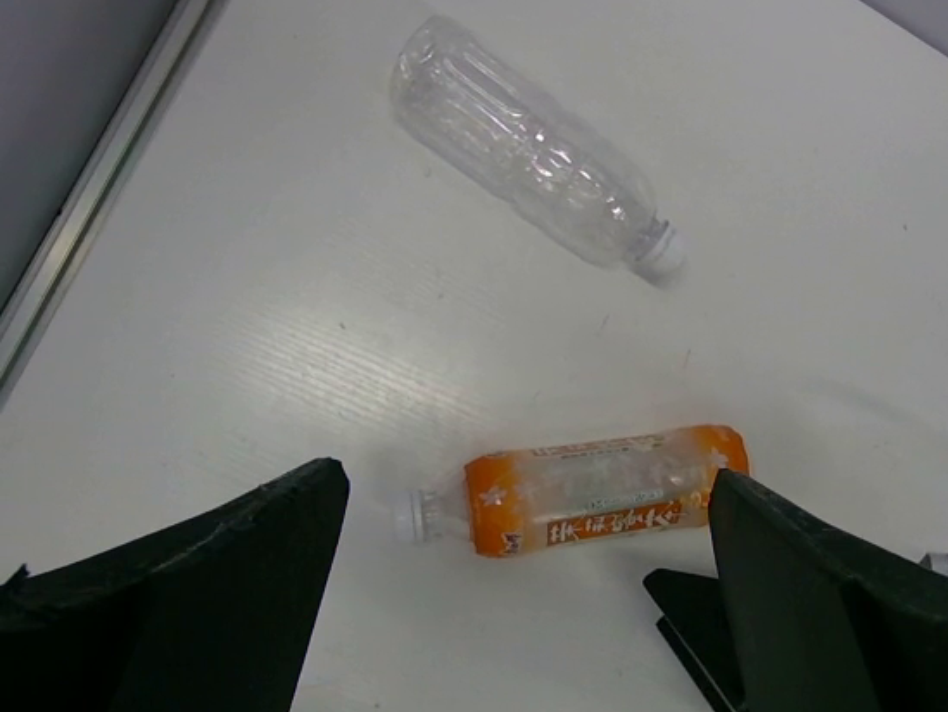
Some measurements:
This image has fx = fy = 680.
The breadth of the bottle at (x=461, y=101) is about 7.6 centimetres.
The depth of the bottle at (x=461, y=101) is 41.0 centimetres.
